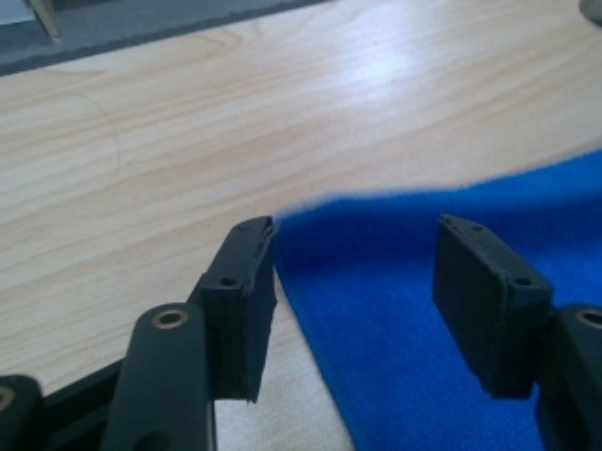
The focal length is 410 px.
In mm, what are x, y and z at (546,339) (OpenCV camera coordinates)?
(44, 20, 71)

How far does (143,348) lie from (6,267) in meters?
0.145

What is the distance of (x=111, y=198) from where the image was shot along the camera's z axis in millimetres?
190

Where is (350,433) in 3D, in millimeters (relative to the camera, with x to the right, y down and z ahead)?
(17, 71, 139)

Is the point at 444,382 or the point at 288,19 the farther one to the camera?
the point at 288,19

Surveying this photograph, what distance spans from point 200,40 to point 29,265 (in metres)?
0.161

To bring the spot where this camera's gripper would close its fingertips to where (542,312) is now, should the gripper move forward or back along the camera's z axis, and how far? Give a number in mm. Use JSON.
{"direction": "back", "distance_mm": 42}

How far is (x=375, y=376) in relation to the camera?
147mm

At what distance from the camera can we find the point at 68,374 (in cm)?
14.9

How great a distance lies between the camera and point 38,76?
0.232 m

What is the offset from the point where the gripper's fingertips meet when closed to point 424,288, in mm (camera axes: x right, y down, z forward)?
(37, 18, 52)

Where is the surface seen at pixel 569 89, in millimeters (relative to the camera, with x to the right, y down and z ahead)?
(159, -81, 235)

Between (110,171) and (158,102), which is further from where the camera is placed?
(158,102)

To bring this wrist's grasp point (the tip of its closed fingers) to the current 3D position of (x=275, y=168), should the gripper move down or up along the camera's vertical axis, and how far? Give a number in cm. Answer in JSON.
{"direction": "up", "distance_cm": 3.5}

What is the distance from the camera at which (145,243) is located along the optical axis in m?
0.177

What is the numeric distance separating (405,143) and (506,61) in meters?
0.101

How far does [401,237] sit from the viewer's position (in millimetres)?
171

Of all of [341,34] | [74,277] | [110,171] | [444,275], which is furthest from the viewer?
[341,34]

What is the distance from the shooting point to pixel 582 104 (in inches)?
8.97

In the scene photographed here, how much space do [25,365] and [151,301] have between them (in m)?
0.048

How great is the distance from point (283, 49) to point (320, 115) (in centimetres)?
6.0

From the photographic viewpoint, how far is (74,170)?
19.8cm

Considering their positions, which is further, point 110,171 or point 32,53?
point 32,53

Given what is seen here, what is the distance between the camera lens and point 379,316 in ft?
0.522

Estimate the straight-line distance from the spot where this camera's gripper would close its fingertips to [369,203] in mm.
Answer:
62

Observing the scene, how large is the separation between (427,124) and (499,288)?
0.161 metres

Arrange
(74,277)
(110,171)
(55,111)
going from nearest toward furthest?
(74,277)
(110,171)
(55,111)
